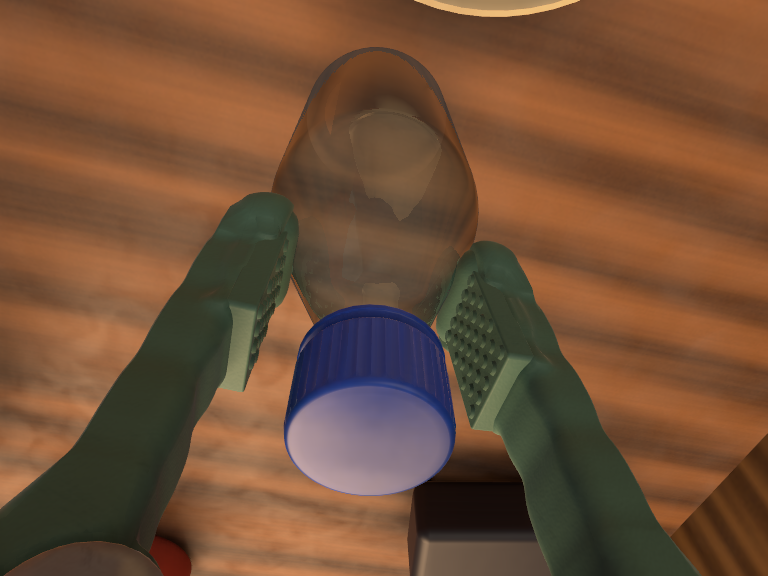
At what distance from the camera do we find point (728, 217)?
0.887 ft

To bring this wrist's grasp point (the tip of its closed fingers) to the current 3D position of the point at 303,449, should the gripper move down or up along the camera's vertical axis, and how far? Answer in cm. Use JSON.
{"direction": "down", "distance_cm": 3.0}

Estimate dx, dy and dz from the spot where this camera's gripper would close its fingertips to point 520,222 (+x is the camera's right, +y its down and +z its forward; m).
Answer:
(0.071, -0.028, 0.133)

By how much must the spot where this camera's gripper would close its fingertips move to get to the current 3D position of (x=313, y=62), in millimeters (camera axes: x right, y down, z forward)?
(-26, -89, 88)

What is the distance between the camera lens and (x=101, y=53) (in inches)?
8.65

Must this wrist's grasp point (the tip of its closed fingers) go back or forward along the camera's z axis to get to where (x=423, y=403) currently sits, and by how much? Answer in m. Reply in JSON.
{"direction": "back", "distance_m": 0.054}

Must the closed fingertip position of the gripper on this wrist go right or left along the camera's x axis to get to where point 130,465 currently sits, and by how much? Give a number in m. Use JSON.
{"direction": "left", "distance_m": 0.028}

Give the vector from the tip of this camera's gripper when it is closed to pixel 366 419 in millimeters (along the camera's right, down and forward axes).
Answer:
(0, 24, -52)

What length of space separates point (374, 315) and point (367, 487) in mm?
29

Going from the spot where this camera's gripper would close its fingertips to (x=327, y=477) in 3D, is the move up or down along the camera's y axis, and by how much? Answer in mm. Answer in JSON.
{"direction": "down", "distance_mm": 36}

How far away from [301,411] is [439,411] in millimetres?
21

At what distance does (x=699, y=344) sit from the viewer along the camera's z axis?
31.6 centimetres

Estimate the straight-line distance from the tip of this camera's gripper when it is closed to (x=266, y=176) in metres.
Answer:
0.135

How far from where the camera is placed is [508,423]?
10.8 cm

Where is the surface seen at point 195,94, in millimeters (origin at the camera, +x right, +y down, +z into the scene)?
(-80, -82, 230)

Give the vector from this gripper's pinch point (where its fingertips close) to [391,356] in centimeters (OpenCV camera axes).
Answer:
(0.4, 1.5, -5.1)

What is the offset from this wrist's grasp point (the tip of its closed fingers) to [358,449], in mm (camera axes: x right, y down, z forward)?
(-1, 30, -48)

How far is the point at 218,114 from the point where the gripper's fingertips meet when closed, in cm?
14.0

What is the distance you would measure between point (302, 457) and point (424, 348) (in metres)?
0.027

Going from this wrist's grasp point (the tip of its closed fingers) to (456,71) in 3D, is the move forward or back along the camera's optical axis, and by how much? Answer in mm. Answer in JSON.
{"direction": "forward", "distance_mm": 92}
